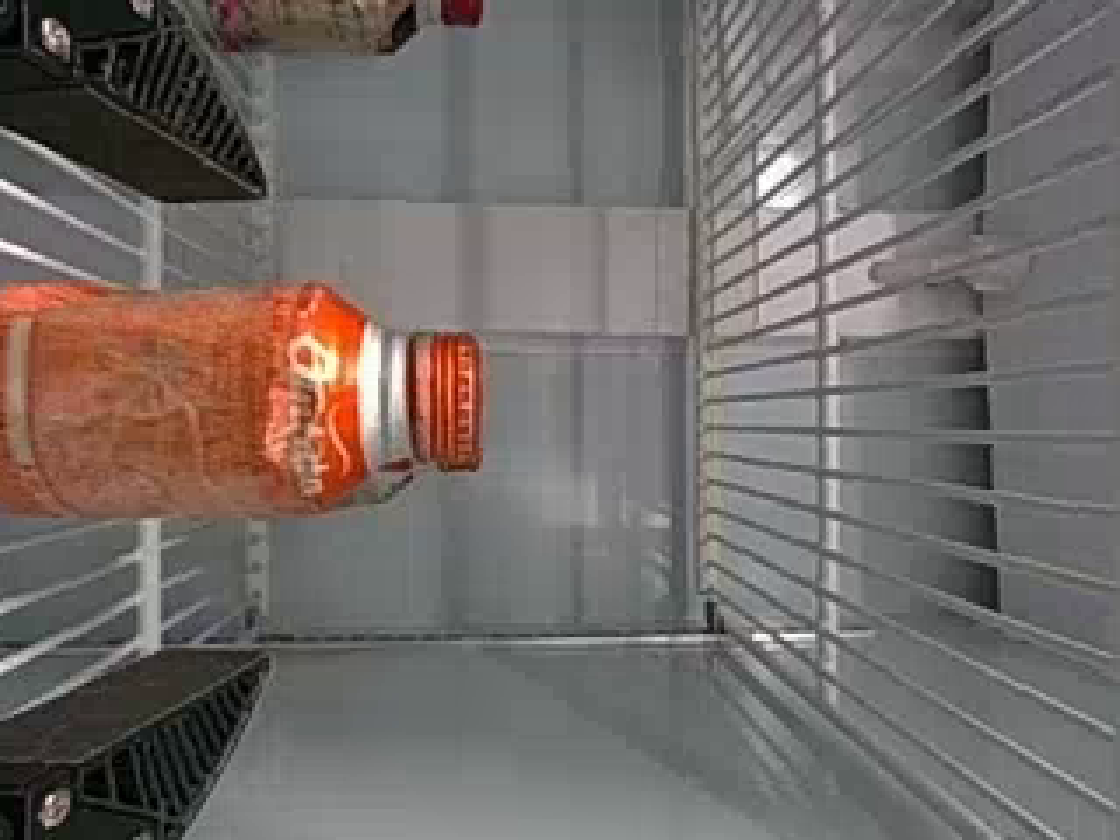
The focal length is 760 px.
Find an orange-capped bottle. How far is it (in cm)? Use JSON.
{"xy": [194, 404], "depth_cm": 18.4}
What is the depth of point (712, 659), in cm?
43.2
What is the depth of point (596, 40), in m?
0.505
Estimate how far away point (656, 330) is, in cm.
48.9
